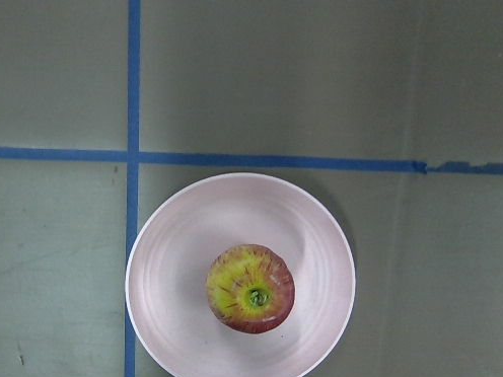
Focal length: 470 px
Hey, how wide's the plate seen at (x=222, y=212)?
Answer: Around 199 mm
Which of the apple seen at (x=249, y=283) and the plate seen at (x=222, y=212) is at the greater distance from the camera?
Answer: The plate
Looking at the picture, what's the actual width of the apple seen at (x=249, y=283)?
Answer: Around 69 mm
